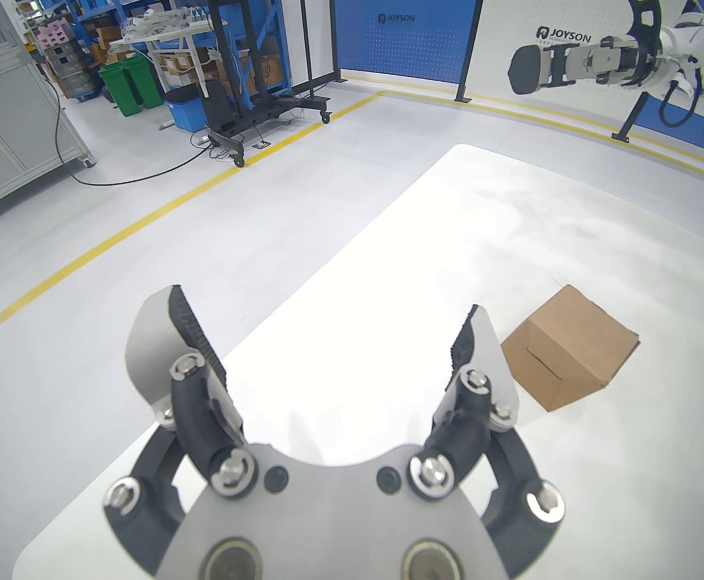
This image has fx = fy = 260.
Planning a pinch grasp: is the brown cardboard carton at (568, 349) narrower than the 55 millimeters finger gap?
no
